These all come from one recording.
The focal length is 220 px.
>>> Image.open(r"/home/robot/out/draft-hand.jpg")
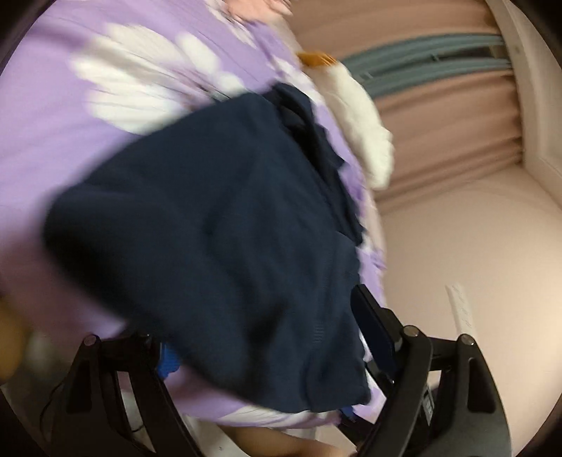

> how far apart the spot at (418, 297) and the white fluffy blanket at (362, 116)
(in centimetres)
108.7
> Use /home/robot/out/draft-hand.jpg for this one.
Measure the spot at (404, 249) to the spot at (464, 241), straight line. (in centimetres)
48.8
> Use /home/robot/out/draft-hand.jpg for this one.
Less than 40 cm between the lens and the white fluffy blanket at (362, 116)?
No
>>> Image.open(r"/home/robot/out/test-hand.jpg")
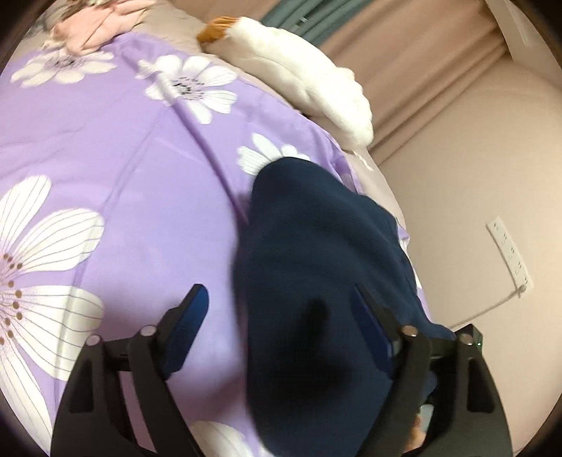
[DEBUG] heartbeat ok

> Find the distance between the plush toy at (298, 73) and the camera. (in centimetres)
41.2
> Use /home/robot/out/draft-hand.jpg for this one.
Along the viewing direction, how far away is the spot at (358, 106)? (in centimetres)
65.4
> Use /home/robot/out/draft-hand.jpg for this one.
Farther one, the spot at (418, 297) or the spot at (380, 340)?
spot at (418, 297)
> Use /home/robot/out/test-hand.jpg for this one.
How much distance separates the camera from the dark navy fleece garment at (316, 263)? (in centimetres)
14.2
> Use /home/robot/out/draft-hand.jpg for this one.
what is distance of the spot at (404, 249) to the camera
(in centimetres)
140.2
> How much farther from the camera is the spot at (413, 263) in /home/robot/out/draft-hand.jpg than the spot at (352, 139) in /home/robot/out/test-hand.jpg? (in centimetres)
76.5
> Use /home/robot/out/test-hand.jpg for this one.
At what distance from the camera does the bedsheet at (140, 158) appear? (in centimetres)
19.3
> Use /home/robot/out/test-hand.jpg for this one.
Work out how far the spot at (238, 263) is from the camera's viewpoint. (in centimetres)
21.0
